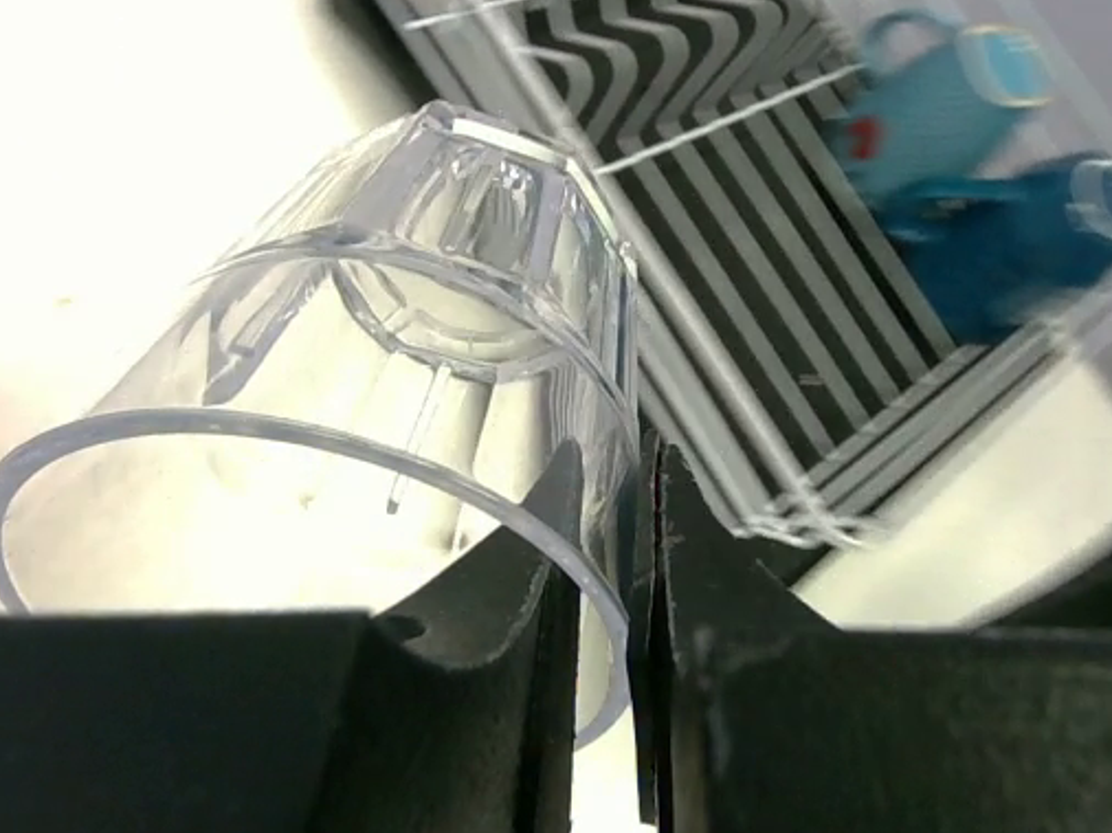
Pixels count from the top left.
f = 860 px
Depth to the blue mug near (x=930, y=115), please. I'd say 45.6 cm.
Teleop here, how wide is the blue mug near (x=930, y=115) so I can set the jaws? Maybe 11.4 cm.
